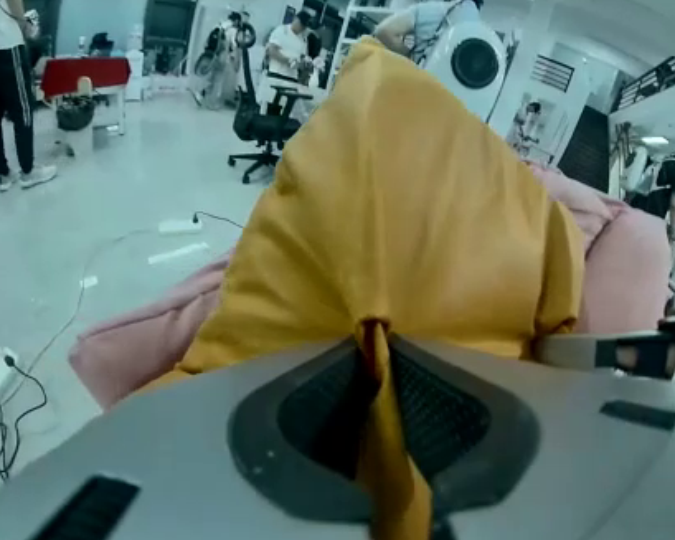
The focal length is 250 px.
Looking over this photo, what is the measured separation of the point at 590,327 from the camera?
0.286m

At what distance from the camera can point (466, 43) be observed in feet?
1.763

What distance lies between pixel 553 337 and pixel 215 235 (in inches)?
55.87

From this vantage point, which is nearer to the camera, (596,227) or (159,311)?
(159,311)

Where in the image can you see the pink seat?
(624,271)

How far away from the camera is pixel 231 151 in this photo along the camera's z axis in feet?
7.163

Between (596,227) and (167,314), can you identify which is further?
(596,227)

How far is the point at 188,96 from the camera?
3.900m

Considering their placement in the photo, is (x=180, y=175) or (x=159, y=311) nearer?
(x=159, y=311)

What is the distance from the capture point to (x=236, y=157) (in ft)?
6.261

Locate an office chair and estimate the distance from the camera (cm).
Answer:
(268, 123), 161.4 cm

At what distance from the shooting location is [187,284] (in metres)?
0.290

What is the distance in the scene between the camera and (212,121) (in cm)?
281.0

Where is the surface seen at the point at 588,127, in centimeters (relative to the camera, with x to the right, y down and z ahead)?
(524.1, -270.7, 310.3)

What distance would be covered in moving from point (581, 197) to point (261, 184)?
191.9cm

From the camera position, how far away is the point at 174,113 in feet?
9.219

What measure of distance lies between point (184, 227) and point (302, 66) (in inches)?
86.59

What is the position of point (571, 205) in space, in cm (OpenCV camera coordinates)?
(42.1, -9.6, 32.6)

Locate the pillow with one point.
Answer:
(413, 223)

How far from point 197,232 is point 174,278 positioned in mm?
349
